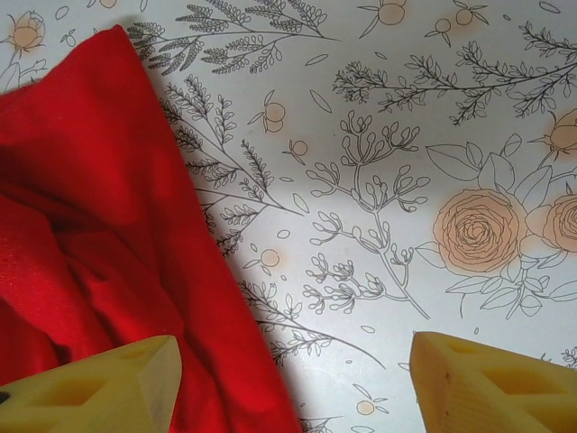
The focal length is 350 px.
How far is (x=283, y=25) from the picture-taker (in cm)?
15.9

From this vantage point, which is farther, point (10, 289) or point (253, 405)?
point (253, 405)

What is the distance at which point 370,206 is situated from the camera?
6.44 inches

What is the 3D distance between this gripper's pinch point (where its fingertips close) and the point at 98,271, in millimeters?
79

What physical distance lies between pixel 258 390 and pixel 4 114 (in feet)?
0.564

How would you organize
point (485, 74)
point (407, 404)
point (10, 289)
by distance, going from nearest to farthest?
point (10, 289), point (485, 74), point (407, 404)

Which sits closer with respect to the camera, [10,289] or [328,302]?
[10,289]

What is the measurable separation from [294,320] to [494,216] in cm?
10.5

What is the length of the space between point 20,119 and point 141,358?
0.140 metres

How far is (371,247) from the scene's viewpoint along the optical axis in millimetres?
166

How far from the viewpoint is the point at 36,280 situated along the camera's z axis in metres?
0.116

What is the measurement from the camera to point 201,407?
0.150 m

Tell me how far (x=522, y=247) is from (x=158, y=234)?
0.532 feet

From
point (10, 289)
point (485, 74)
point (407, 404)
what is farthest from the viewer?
point (407, 404)

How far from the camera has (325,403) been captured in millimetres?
178

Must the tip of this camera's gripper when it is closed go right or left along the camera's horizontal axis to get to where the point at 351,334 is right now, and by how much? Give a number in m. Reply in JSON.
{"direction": "right", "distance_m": 0.028}

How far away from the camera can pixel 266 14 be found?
160 mm

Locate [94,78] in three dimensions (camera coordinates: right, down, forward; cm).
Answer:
(-8.5, -5.9, 15.0)

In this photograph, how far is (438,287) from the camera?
0.163 metres

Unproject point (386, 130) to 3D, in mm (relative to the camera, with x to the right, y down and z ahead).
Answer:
(43, -39, 158)

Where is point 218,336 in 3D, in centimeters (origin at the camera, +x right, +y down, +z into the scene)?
(-3.3, 5.4, 16.0)

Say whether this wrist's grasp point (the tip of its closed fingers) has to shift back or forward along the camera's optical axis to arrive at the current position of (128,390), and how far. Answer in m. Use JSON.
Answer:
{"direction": "back", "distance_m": 0.026}

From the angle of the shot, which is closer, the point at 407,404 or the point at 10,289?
the point at 10,289

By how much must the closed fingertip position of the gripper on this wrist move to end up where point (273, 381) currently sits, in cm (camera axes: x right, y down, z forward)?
(-0.9, 4.2, 7.2)

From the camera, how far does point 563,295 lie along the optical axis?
0.156 metres

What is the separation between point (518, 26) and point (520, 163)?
57 millimetres

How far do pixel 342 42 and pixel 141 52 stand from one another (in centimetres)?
9.6
